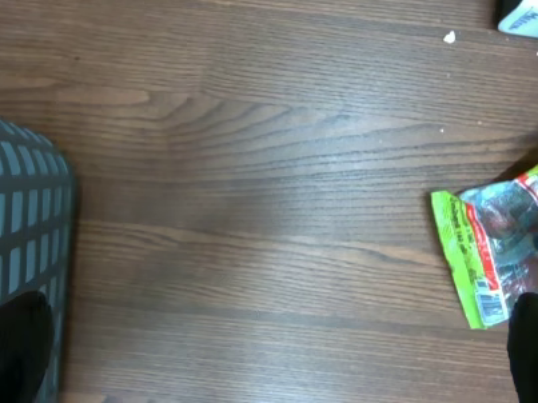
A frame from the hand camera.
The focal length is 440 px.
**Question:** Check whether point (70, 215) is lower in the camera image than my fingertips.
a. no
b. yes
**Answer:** a.

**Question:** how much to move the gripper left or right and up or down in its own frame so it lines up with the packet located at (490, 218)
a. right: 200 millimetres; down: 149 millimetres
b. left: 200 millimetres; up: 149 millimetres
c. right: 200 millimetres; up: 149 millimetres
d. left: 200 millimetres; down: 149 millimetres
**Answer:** a.

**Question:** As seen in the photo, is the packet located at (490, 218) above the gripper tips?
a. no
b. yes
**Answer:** b.

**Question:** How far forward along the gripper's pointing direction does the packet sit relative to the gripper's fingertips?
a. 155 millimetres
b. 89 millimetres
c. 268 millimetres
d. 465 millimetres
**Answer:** c.

